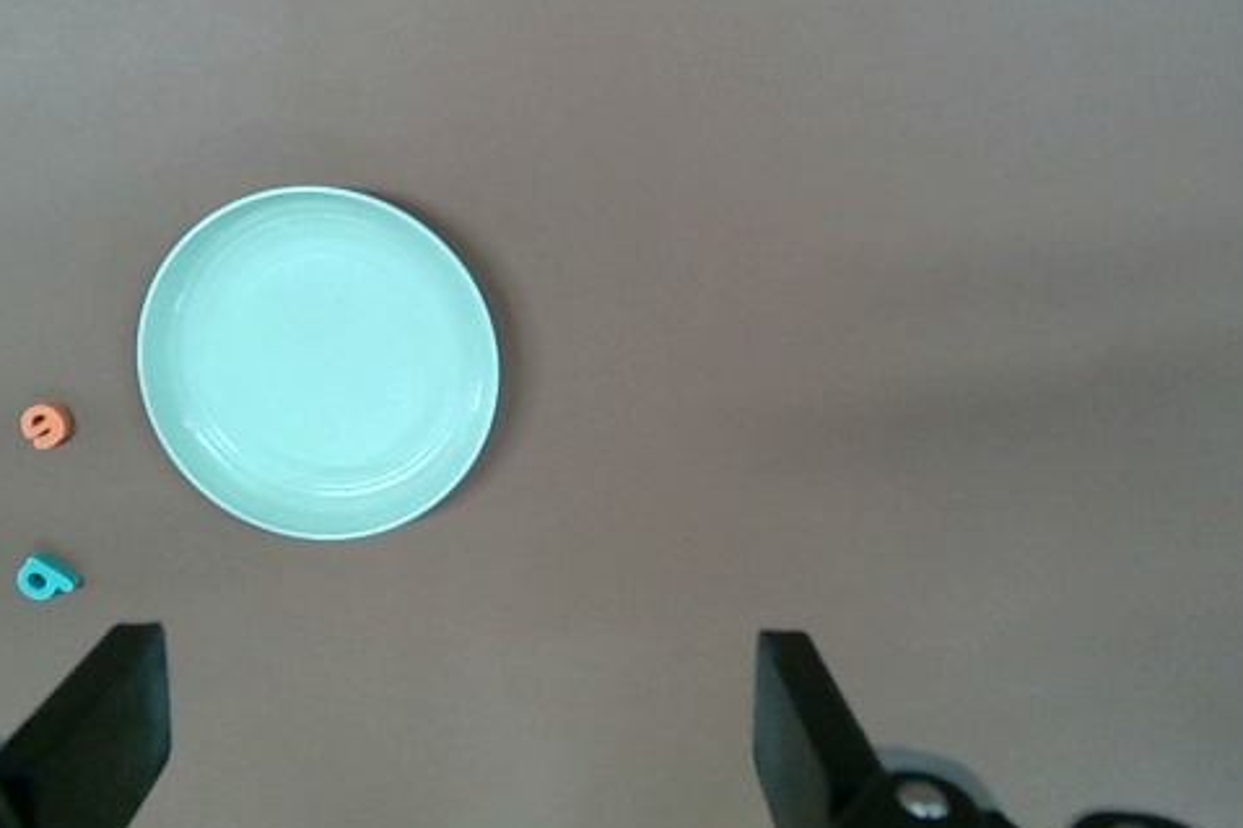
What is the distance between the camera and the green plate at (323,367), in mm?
~565 mm
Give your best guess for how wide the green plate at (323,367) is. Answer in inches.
~8 in
